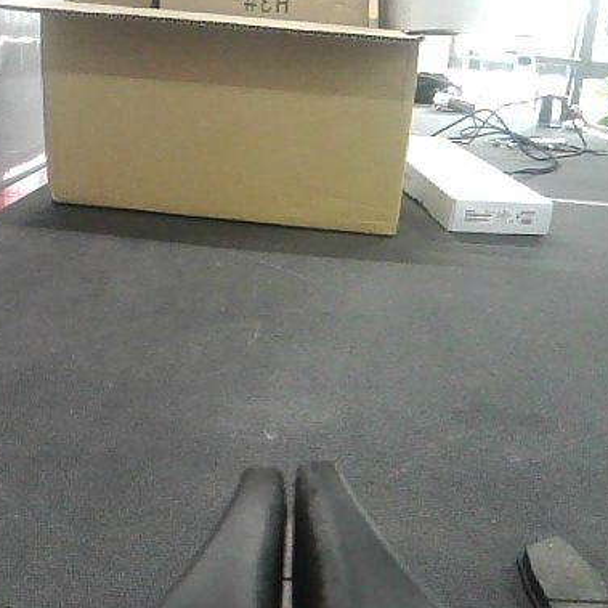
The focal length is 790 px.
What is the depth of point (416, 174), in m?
1.239
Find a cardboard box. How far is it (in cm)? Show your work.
Pixel: (183, 113)
Edge pixels: (44, 99), (409, 134)
Size in the image = √((409 - 44)² + (134 - 99)²) = 367 px
Real size ≈ 45.4 cm
Distance from the camera = focal length · real size / size in the image = 790 · 45.4 / 367 = 97.7 cm
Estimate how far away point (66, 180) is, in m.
1.029
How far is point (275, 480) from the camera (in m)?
0.117
